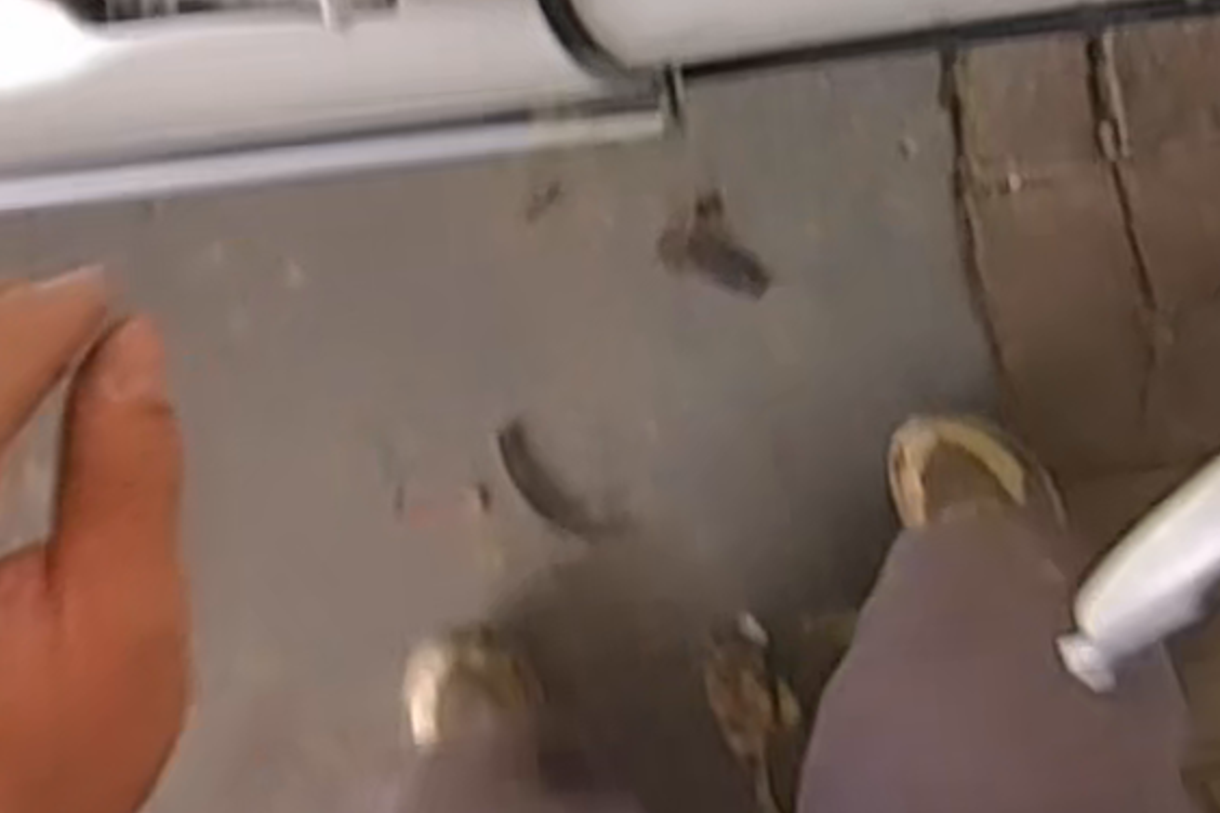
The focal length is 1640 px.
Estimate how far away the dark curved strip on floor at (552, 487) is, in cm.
125.4
